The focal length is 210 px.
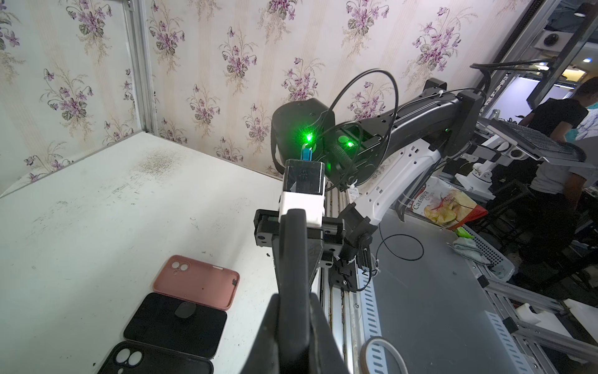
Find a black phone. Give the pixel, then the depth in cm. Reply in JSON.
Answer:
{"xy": [176, 324], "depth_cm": 35.5}

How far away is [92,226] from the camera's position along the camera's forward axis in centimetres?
45.0

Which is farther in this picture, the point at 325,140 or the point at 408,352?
the point at 408,352

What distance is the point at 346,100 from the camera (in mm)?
692

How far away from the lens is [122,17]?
624mm

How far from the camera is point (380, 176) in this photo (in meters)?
0.48

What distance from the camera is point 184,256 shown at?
457 millimetres

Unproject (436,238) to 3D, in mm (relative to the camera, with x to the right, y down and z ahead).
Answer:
(515, 184, 764)

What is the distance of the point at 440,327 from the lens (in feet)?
1.62

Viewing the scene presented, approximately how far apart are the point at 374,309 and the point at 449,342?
17.8 cm

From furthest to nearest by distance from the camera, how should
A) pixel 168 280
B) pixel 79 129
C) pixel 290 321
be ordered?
pixel 79 129 > pixel 168 280 > pixel 290 321

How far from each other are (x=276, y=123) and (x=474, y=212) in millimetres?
805

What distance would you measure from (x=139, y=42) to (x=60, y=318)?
0.72 meters

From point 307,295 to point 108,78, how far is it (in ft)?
2.87

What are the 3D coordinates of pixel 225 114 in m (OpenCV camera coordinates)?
(-0.259, -0.241, 0.777)

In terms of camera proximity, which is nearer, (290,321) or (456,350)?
(290,321)

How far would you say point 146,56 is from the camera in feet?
2.31

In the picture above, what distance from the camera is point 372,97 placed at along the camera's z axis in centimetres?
67.6

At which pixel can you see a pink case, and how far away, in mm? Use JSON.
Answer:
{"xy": [198, 279], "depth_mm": 424}
